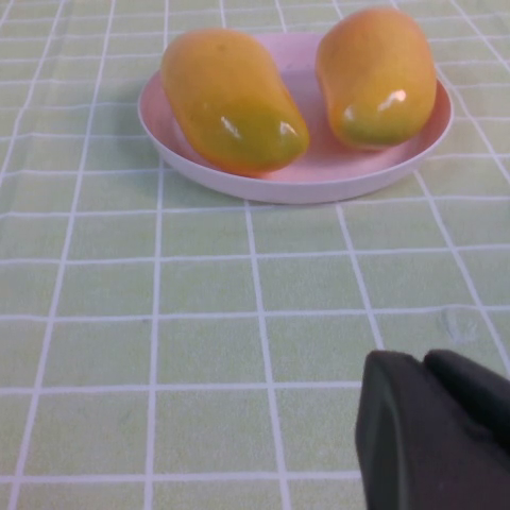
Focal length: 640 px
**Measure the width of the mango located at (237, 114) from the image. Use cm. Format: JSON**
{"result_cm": 6.2}

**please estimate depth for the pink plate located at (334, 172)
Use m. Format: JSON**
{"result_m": 0.367}

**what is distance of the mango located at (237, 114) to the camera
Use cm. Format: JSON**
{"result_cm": 33.5}

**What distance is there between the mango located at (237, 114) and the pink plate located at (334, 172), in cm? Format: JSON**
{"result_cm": 7.2}

